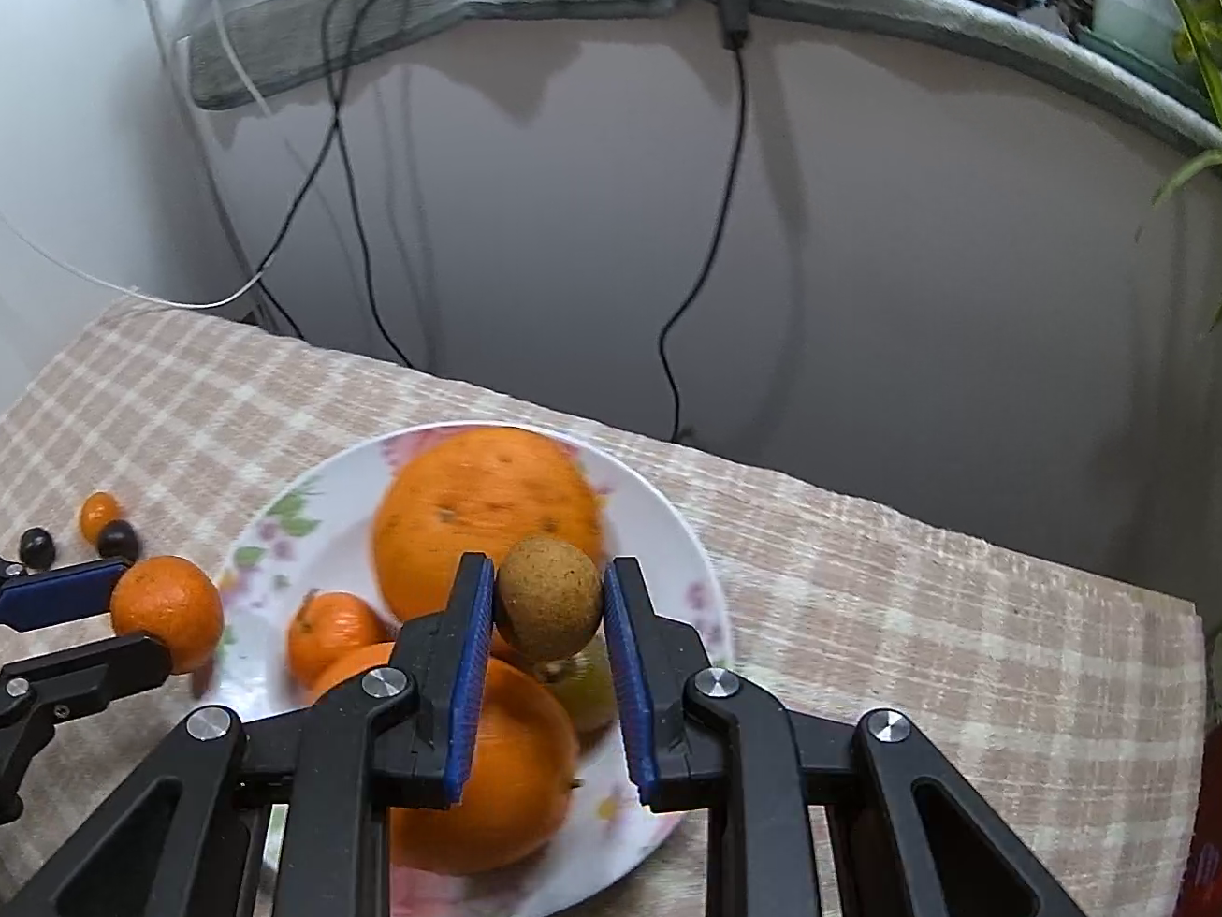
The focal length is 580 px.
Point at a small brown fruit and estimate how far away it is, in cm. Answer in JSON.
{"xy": [545, 581], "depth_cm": 11.4}
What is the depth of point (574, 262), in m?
0.380
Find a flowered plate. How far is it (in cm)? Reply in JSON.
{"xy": [312, 539], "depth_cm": 20.4}
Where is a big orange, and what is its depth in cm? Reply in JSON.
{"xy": [515, 805], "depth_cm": 10.9}
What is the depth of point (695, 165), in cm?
29.2
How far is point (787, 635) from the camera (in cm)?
18.5
